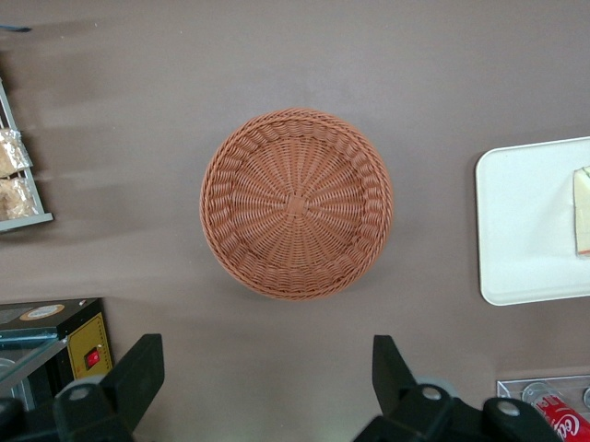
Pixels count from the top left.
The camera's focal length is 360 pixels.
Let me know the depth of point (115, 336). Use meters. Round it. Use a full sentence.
From the lens, point (115, 336) is about 0.65 meters away.
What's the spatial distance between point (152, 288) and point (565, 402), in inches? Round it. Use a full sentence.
Point (565, 402) lies at a distance from point (152, 288) of about 30 inches.
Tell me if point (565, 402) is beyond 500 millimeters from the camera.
yes
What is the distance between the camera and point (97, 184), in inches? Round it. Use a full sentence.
The camera is separated from point (97, 184) by 24 inches.
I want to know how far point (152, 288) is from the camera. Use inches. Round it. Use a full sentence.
Relative to the camera, point (152, 288) sits at a depth of 25 inches.
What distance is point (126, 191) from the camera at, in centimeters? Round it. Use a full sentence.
The distance from the camera to point (126, 191) is 60 centimeters.
